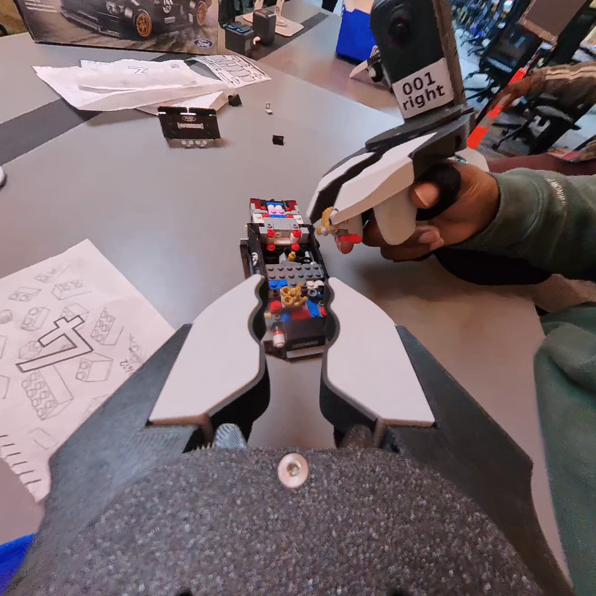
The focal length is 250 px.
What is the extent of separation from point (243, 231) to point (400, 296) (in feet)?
0.567

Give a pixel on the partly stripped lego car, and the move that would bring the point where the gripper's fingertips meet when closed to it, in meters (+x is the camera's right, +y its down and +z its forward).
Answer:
(283,274), offset (-0.010, -0.010, 0.060)

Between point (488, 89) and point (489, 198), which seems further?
point (488, 89)

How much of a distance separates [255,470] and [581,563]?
0.249 m

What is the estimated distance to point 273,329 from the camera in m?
0.193

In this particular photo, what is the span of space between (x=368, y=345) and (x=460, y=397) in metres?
0.028

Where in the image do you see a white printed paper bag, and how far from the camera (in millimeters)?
[58,338], 155 millimeters

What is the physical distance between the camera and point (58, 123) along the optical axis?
27.0 centimetres

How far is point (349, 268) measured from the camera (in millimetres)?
260

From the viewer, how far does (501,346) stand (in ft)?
0.827

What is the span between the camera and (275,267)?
206 mm

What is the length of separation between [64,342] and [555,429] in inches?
14.10

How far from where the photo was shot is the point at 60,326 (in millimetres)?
158

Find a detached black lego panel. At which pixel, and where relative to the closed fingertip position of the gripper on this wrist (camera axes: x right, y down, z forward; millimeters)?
(190, 124), offset (-125, -194, 150)

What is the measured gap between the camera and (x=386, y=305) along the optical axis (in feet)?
0.803

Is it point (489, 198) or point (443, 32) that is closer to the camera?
point (443, 32)

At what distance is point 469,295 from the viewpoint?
28.1 cm

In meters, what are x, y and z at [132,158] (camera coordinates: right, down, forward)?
(-0.178, -0.151, 0.270)

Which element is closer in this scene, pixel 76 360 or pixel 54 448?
pixel 54 448

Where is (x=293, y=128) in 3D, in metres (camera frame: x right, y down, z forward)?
(-0.008, -0.266, 0.391)
